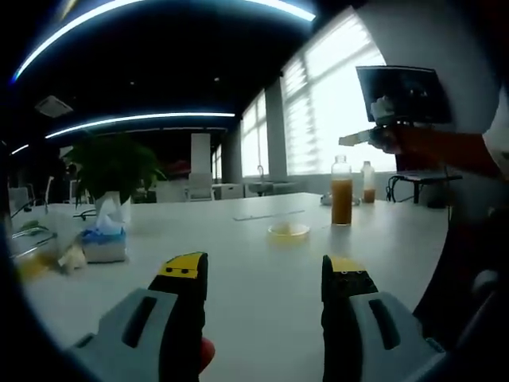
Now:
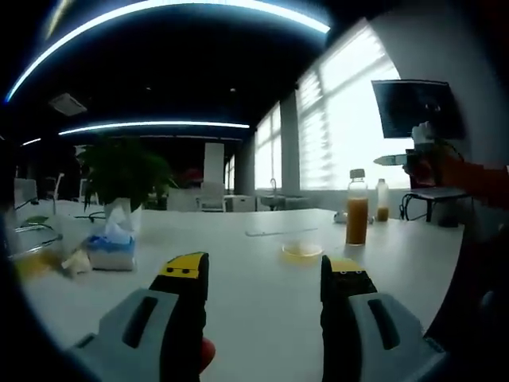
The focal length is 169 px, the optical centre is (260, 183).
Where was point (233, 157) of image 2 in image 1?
[219, 146]
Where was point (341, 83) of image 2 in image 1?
[326, 70]
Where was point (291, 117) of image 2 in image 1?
[276, 104]
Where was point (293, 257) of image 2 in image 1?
[282, 237]
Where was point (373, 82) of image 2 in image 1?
[357, 68]
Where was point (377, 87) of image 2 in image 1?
[361, 73]
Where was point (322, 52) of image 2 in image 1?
[307, 39]
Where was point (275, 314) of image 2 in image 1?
[264, 292]
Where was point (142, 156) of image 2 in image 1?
[130, 148]
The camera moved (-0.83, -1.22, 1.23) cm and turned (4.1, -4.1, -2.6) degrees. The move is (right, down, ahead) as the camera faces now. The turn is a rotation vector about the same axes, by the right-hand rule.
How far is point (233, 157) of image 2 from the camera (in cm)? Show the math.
In image 1: (219, 146)
Lens distortion: small
With the camera's turn undone = (219, 146) rotated by (-4.1, 4.1, 2.6) degrees = (233, 157)
Disparity in x = 233 - 233 = 0 px, too small to triangulate
Estimated depth: about 551.5 cm
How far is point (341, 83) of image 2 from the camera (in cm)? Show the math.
In image 1: (326, 70)
Lens distortion: too large to triangulate
Estimated depth: about 159.0 cm
